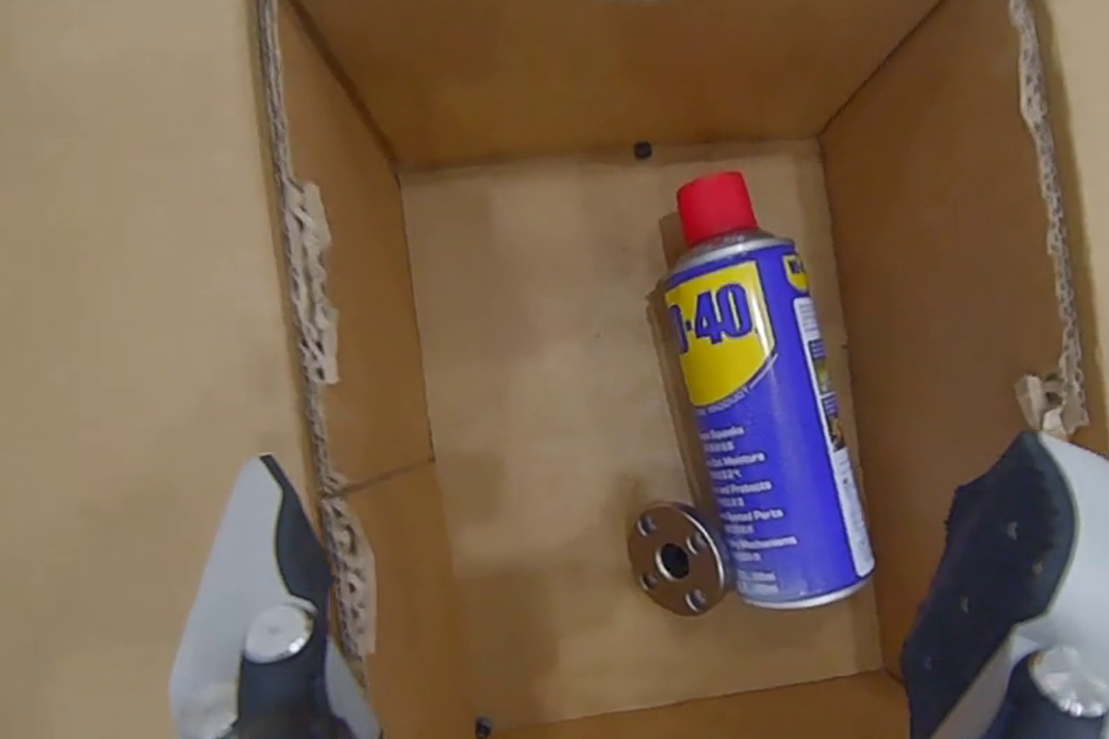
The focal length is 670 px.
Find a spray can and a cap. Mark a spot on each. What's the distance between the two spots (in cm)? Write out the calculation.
Spray can: at (744, 326), depth ~ 28.1 cm
Cap: at (712, 203), depth ~ 29.5 cm
Gap across the image ~ 5.8 cm
Depth gap = 29.5 - 28.1 = 1.4 cm
Distance = sqrt(gap across the image**2 + depth gap**2) = sqrt(5.8**2 + 1.4**2) = 6.0 cm
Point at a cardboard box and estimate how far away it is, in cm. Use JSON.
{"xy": [129, 223], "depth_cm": 16.4}
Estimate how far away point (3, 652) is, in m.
0.158
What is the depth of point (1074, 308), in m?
0.203
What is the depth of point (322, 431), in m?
0.181
